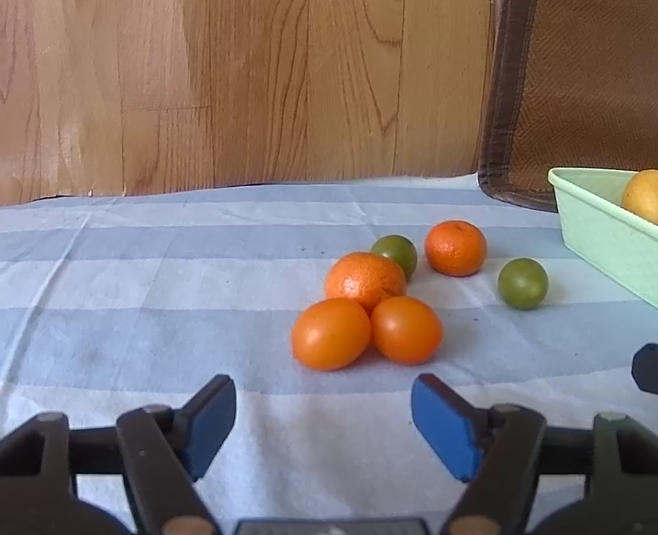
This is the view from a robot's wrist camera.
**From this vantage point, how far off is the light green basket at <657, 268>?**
about 25 cm

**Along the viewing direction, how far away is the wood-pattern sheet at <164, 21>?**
about 38 cm

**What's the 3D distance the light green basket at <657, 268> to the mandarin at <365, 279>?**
about 19 cm

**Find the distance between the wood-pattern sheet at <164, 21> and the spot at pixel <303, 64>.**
about 14 cm

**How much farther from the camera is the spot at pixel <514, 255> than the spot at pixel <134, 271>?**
about 4 cm

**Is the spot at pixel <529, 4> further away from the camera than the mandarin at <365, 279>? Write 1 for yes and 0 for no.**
1

